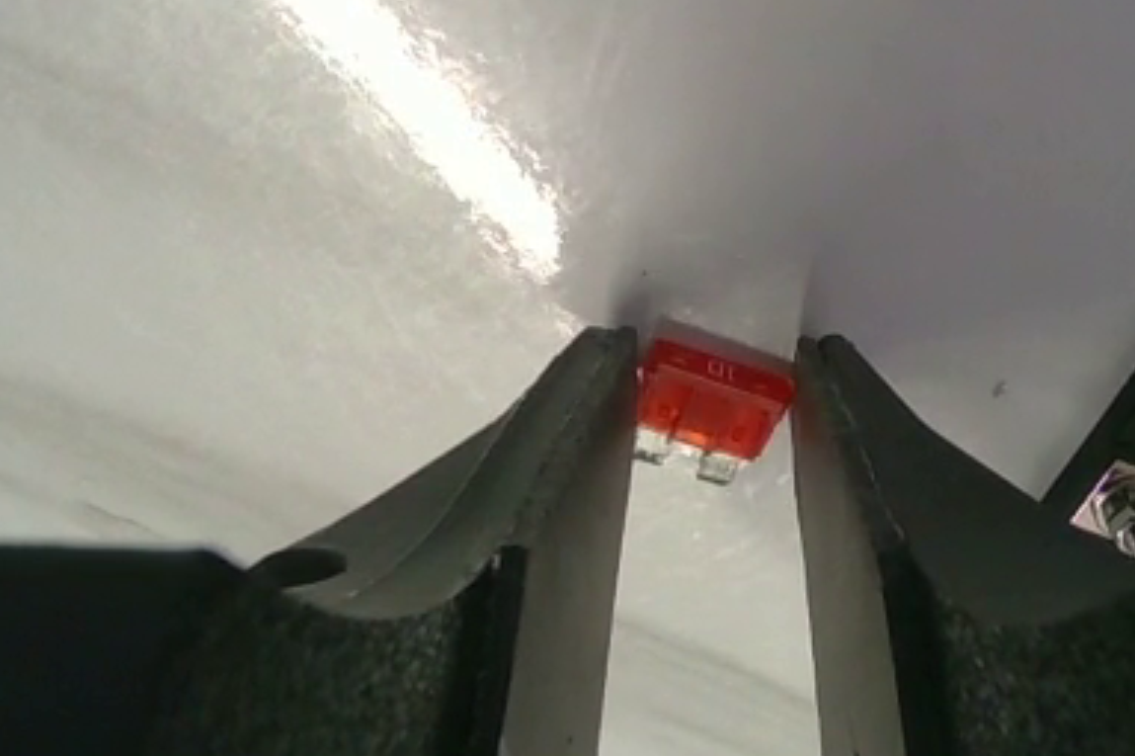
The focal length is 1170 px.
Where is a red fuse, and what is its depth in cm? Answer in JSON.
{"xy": [715, 398], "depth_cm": 15.1}
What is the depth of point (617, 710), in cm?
18.6
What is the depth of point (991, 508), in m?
0.088
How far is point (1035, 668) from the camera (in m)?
0.045
